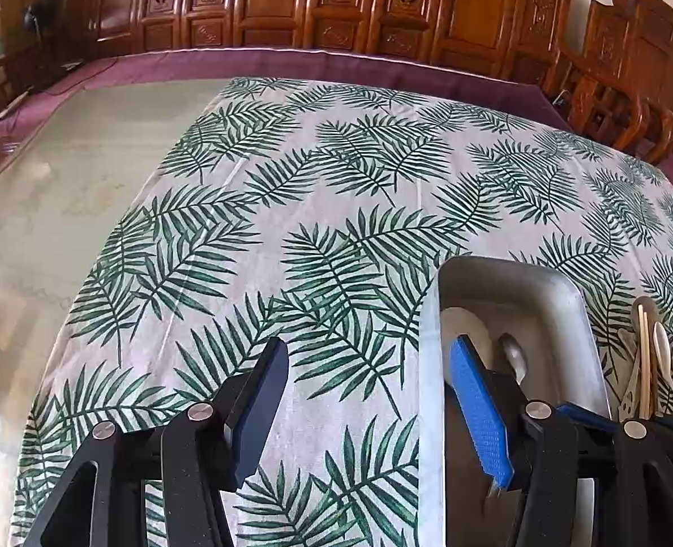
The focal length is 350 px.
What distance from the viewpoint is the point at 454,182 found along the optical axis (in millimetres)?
376

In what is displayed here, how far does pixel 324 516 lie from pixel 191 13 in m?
1.438

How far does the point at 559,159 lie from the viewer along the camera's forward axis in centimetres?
45.2

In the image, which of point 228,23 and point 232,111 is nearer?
point 232,111

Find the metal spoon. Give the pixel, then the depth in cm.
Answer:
(513,349), 24.2 cm

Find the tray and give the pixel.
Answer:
[428,380]

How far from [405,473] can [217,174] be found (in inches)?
13.26

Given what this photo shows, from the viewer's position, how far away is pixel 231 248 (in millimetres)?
292

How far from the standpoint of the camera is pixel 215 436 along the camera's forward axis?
0.260 feet

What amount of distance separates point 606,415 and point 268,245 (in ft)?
0.967

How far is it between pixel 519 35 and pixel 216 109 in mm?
1075

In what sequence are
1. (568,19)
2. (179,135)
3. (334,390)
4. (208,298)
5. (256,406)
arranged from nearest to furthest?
1. (256,406)
2. (334,390)
3. (208,298)
4. (179,135)
5. (568,19)

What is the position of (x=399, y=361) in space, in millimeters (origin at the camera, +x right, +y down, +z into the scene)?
(44, 63, 241)

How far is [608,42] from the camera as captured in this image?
2.593ft

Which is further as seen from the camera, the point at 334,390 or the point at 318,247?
the point at 318,247

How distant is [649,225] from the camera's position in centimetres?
37.6

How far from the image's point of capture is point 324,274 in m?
0.284

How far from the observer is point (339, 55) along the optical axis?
948mm

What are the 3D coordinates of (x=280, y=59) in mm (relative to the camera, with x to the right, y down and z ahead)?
(-184, -640, 899)
